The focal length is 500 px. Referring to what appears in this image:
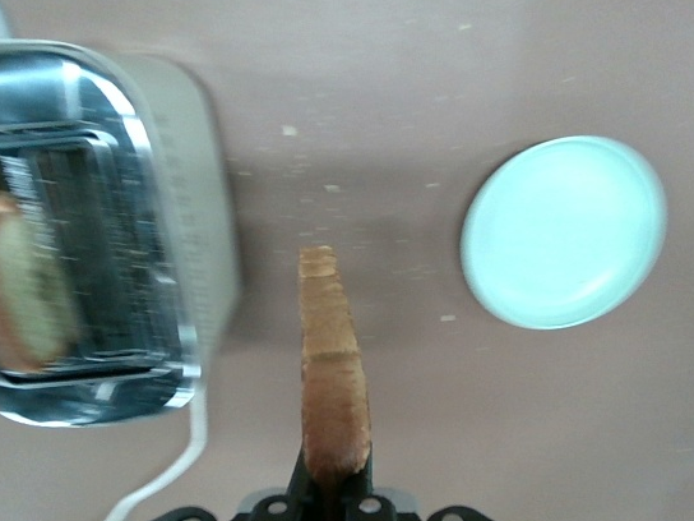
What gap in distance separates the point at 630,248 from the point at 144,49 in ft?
1.652

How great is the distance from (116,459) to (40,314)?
1.154 feet

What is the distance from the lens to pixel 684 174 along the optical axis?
487mm

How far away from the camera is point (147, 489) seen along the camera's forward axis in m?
0.594

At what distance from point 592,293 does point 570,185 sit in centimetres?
12.3

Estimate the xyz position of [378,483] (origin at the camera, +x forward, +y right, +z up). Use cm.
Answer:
(60.9, 3.9, -28.0)

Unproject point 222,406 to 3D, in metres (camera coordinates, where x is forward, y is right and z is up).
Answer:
(0.563, -0.142, -0.167)

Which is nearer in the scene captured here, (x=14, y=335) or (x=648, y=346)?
(x=14, y=335)

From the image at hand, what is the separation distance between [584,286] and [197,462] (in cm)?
49.0

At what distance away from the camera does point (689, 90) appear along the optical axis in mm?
461

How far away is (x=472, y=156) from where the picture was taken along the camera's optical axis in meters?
0.477

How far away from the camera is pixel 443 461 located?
60.0 centimetres

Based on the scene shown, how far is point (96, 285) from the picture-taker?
332mm

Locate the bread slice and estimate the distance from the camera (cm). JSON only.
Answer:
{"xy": [333, 365], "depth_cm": 14.1}

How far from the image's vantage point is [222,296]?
424mm

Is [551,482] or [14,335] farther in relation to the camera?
[551,482]

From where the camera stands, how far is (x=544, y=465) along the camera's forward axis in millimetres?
607

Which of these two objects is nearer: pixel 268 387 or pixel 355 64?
pixel 355 64
